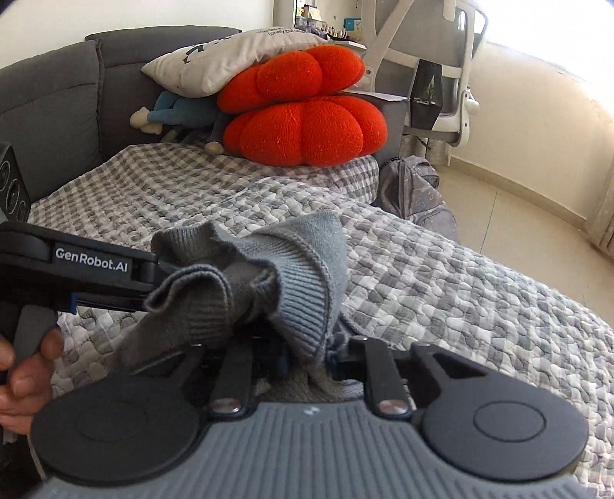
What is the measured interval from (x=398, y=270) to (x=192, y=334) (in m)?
0.24

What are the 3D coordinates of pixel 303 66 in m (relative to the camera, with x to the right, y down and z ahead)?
(-0.012, -0.362, 0.463)

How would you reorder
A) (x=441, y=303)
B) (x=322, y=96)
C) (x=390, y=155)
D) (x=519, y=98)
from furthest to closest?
1. (x=519, y=98)
2. (x=390, y=155)
3. (x=322, y=96)
4. (x=441, y=303)

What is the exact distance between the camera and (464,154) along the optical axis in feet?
6.01

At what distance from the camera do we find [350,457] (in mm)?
41

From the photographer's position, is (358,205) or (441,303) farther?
(358,205)

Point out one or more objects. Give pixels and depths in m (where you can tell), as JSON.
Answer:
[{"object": "grey backpack", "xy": [415, 192], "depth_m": 0.708}, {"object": "dark headboard", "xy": [50, 99]}, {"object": "white office chair", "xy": [434, 57], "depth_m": 0.743}, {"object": "grey checked quilt", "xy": [441, 276], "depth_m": 0.282}, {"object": "white pillow", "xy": [231, 62], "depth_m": 0.483}, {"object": "grey knit garment", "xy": [268, 276]}]

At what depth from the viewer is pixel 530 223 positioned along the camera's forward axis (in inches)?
52.16

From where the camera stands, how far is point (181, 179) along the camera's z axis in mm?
494

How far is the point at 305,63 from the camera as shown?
0.46 m

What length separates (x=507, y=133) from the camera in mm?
1533

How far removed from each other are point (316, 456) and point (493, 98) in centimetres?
224.6

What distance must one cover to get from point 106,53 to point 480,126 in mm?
2184

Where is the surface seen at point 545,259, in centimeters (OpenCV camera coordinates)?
(116.7, 2.2, 104.9)

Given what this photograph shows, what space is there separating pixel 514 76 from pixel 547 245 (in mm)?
1193

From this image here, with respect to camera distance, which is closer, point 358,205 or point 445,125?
point 358,205

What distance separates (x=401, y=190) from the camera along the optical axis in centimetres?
69.5

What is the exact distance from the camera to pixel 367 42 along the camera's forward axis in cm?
76.3
